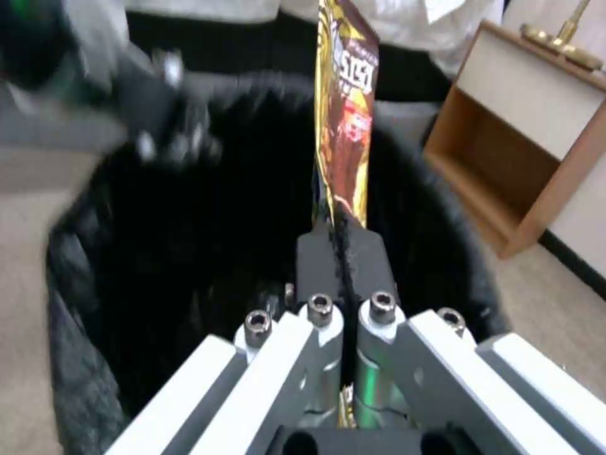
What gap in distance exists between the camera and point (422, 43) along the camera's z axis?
0.889m

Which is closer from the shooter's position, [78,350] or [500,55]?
[78,350]

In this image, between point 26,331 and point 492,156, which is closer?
point 26,331

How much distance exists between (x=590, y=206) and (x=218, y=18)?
4.125ft

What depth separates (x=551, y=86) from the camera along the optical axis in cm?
84.3

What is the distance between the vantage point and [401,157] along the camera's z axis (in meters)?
0.260

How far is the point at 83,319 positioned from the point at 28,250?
49.7cm

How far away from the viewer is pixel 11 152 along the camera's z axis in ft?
2.005

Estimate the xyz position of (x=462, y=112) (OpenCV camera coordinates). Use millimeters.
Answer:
(597, -321, 1144)

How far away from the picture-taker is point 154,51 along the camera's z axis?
23.51 inches

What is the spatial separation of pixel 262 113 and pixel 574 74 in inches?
37.83

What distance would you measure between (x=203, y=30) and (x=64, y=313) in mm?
598

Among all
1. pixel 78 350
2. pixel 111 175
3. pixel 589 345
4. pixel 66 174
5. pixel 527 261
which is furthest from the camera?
pixel 527 261

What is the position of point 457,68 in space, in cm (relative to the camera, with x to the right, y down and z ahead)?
(55.5, -42.8, 109.7)

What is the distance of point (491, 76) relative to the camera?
37.80 inches

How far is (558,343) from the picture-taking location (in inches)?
31.54

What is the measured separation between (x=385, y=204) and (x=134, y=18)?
0.525 m

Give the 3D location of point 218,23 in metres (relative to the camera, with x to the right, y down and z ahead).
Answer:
(-0.172, -0.312, 0.624)

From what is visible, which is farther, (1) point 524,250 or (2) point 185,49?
(1) point 524,250

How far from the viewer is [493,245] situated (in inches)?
39.78

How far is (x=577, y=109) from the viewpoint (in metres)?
0.806

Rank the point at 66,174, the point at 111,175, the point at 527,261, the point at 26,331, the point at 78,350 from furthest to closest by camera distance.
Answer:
the point at 527,261 → the point at 66,174 → the point at 26,331 → the point at 111,175 → the point at 78,350

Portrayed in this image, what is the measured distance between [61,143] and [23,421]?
18.03 inches
